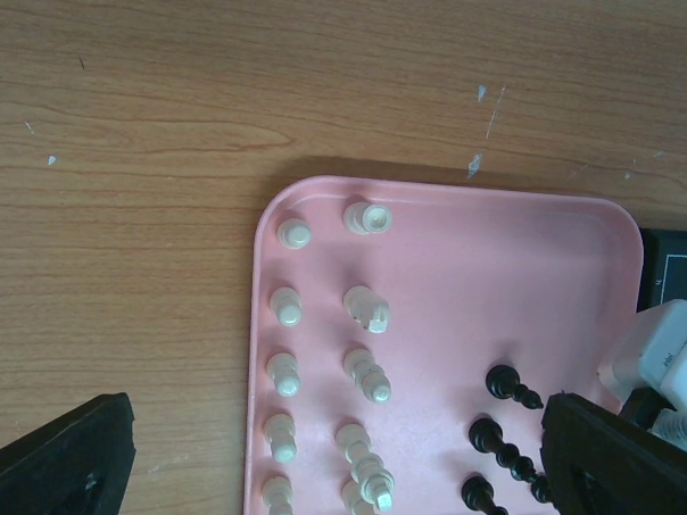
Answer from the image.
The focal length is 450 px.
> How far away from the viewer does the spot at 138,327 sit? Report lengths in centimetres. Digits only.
21.1
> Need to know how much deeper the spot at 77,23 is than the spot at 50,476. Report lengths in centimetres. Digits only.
12.5
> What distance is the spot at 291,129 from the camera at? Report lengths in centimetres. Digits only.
21.7
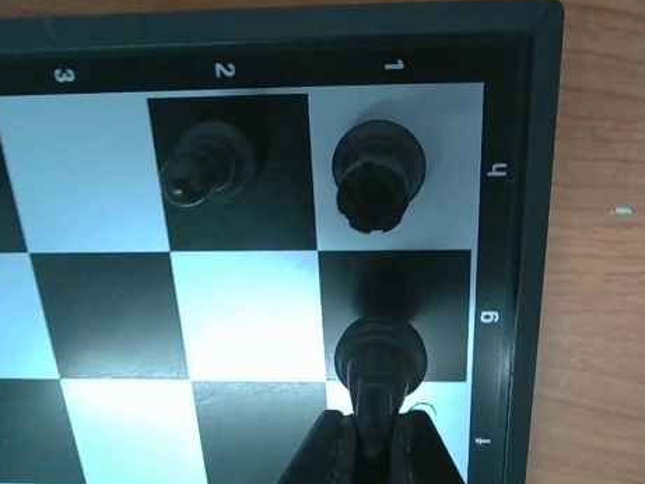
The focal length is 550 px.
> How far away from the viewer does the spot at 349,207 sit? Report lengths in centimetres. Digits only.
8.3
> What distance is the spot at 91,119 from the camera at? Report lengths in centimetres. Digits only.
11.2
